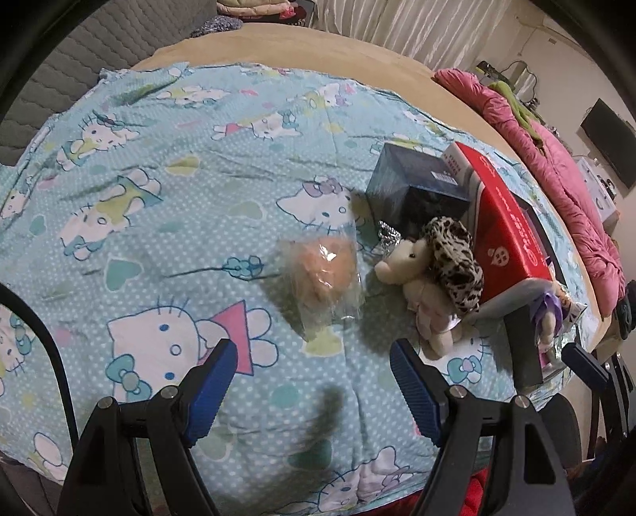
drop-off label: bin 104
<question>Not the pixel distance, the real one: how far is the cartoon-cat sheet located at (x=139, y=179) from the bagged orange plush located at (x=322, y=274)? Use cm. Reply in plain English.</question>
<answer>Approximately 20.6 cm.</answer>
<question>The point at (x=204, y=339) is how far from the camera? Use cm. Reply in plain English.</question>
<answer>14.2 cm from the camera.</answer>
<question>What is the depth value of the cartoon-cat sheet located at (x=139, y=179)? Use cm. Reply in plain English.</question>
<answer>Close to 18.1 cm.</answer>
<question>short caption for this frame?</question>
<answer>Gripper above a cluttered bed</answer>
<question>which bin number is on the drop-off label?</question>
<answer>The label says bin 104.</answer>
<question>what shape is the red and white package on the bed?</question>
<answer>It's a rectangular box.</answer>
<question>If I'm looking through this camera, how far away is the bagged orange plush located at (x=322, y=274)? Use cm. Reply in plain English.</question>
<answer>About 14.3 cm from the camera.</answer>
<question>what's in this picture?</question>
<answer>A two-jaw gripper with blue pads is over a bed with a light blue cartoon-cat sheet, where a bagged orange item, some boxes and small plush toys are lying.</answer>
